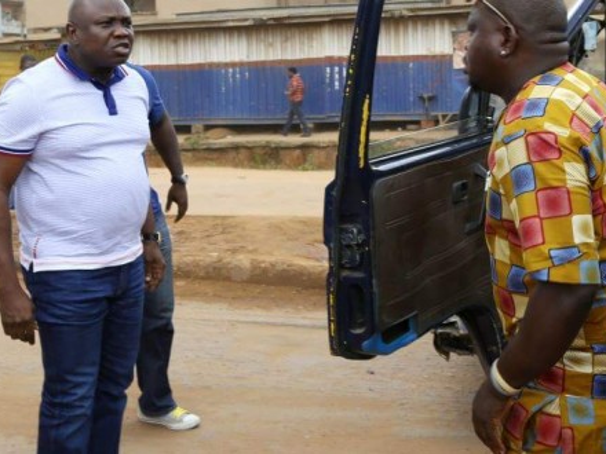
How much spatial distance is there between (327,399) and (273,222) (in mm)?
4763

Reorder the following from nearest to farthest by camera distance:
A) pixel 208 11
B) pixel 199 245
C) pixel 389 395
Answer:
pixel 389 395
pixel 199 245
pixel 208 11

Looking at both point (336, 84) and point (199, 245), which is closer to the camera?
point (199, 245)

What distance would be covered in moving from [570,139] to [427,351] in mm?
3855

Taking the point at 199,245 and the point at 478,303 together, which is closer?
the point at 478,303

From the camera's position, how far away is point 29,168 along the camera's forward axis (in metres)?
3.20

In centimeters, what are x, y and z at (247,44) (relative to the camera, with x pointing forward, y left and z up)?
(2395, 129, 423)

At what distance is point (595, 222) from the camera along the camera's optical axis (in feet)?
6.74

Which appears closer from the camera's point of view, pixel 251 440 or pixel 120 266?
pixel 120 266

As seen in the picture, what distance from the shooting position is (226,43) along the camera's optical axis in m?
24.2

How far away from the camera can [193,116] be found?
2462 centimetres

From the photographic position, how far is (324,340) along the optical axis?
20.0 feet

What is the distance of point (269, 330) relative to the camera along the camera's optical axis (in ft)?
20.9

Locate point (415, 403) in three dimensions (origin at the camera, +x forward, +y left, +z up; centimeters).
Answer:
(492, -54, -85)

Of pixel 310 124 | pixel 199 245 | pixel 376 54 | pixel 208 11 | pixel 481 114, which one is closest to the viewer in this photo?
pixel 376 54

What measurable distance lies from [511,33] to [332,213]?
1.06 metres

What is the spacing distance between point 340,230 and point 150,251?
38.0 inches

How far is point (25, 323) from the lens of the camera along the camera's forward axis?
3.18 metres

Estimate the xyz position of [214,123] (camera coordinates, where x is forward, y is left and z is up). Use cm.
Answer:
(2431, 208, 244)

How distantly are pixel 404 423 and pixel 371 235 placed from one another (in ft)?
6.12

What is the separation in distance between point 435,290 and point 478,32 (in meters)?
1.34

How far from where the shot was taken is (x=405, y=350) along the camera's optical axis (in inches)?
228

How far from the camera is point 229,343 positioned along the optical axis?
20.1 ft
